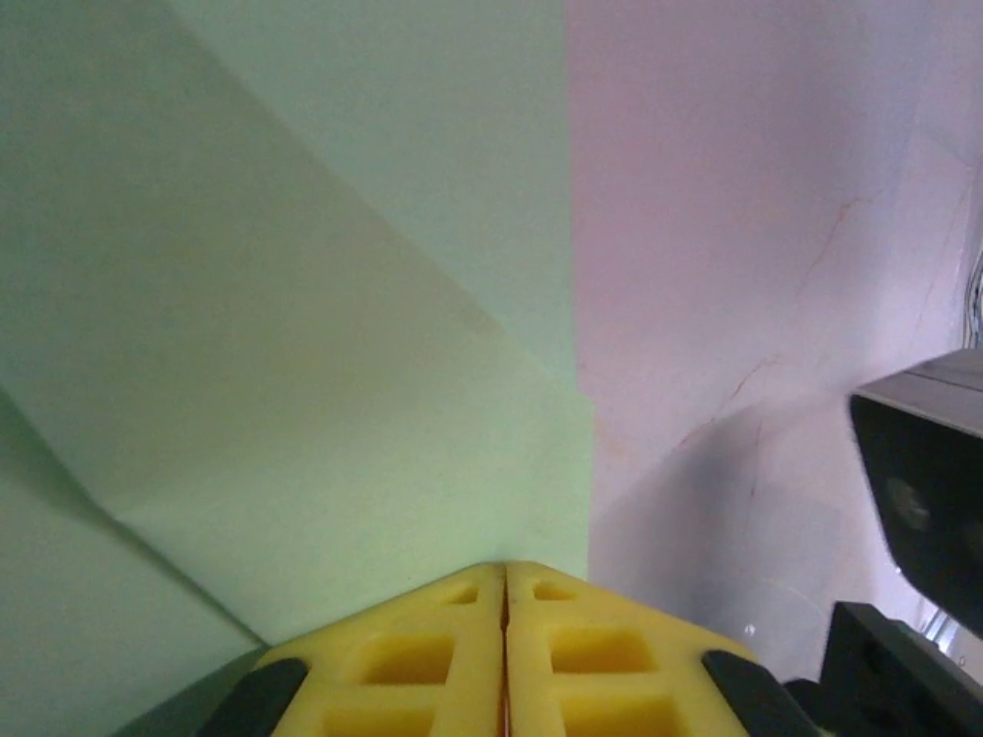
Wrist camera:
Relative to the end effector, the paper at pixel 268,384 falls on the left.
